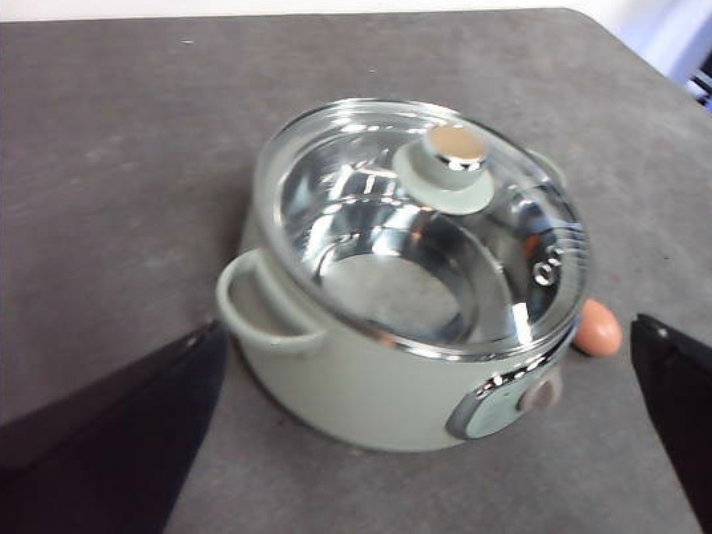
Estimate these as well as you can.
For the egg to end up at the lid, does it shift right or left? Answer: left
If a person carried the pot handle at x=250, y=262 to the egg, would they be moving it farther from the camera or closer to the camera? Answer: farther
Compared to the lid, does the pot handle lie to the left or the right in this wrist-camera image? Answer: left
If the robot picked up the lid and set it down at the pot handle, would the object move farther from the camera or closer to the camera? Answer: closer
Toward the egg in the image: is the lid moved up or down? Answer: down
